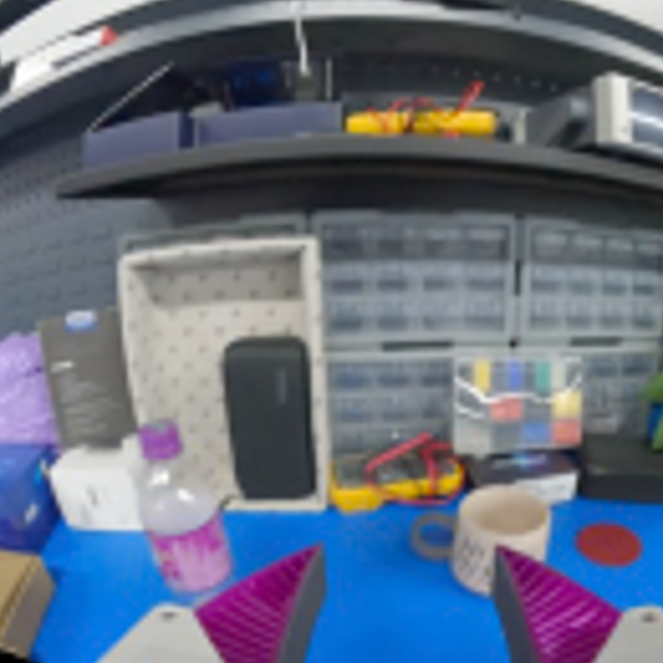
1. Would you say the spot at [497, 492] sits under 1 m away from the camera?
Yes
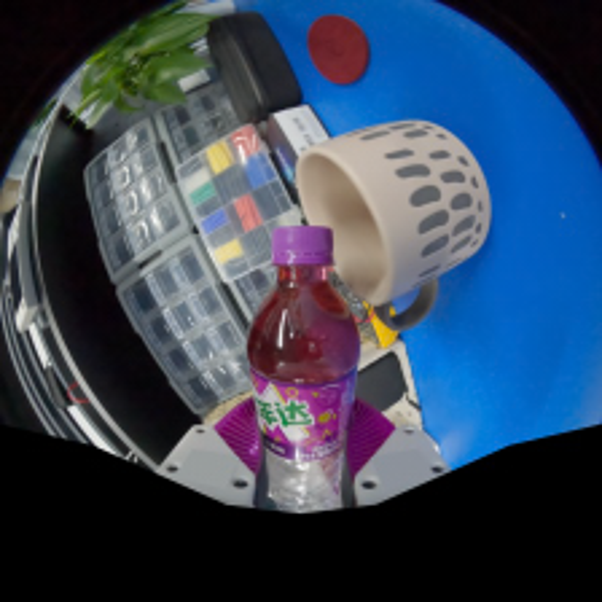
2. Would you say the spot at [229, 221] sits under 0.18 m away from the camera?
No
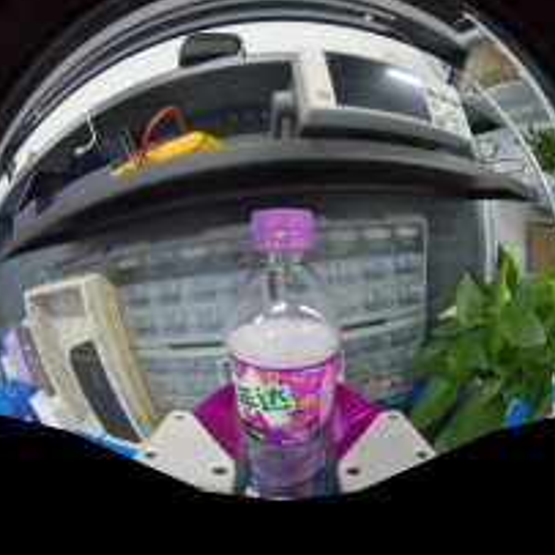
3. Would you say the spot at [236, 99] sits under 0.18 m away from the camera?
No
